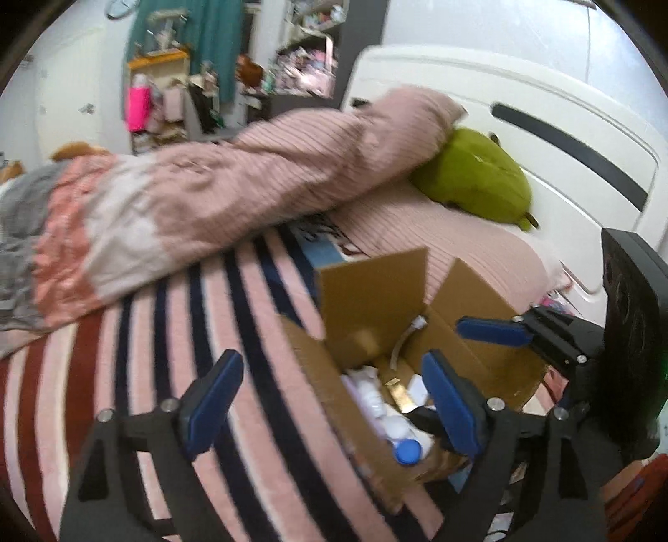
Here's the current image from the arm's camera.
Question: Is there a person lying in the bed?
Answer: No, nobody is lying in the bed.

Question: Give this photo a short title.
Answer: Robot grippers over a striped bed

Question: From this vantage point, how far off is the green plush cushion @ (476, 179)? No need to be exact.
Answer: around 48 cm

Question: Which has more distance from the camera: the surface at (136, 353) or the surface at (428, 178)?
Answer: the surface at (428, 178)

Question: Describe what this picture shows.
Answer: A bedroom seen past black gripper parts with blue pads, with an open box of small items on a striped bed cover, a rumpled quilt, pillows and a white headboard.

